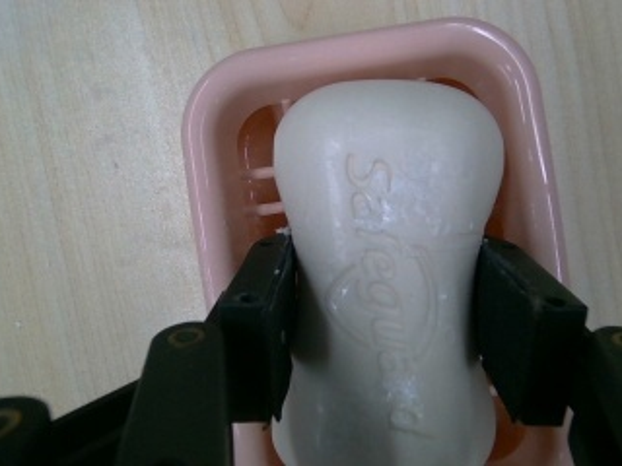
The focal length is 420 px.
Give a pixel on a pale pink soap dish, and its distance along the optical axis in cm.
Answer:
[210,125], 10.0 cm

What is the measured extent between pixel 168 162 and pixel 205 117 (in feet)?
0.134

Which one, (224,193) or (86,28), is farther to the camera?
(86,28)

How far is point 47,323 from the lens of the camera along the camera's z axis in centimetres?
14.0

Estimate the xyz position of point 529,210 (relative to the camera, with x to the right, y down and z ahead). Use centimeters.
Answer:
(5.2, -0.5, 9.7)

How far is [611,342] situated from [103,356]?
138mm

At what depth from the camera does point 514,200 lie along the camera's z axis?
3.92 inches

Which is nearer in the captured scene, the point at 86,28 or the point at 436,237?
the point at 436,237

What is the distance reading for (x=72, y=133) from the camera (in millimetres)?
137

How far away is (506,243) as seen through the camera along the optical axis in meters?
0.088

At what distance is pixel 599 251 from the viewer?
124mm

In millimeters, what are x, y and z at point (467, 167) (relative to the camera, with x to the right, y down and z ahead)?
(26, -11, 68)

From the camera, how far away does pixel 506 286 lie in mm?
70

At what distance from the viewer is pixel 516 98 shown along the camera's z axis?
0.308 ft

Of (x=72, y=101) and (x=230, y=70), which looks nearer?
(x=230, y=70)

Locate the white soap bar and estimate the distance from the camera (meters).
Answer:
[387,241], 0.068 meters

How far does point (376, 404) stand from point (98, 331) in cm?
10.4

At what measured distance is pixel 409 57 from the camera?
0.314ft

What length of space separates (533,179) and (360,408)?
0.214 feet
